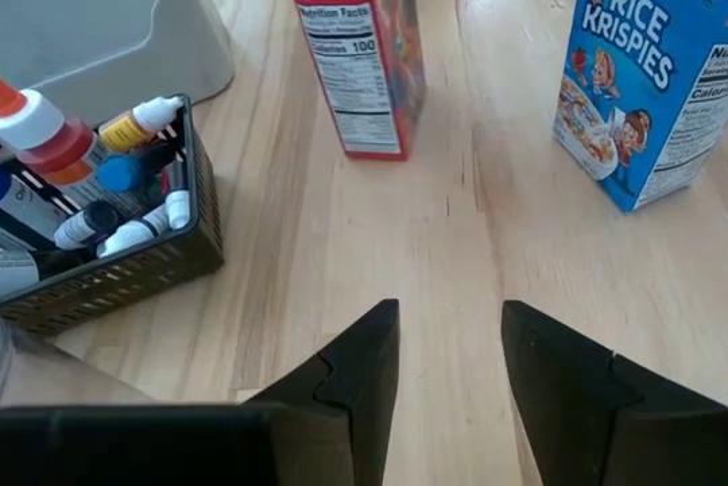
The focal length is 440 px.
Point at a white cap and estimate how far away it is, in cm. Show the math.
Location: (154, 114)
Endpoints: (136, 121), (181, 106)
Apparent size = sqrt((181 - 136)^2 + (121 - 106)^2) = 47 px
Real size ≈ 2.6 cm
Depth = focal length * real size / apparent size = 440 * 2.6 / 47 = 24.3 cm
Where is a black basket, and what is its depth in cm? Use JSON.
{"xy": [127, 277], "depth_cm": 22.8}
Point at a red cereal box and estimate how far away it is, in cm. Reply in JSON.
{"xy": [360, 31], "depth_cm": 20.2}
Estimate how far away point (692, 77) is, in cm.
16.3
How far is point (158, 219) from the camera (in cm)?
23.3
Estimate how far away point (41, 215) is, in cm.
24.8
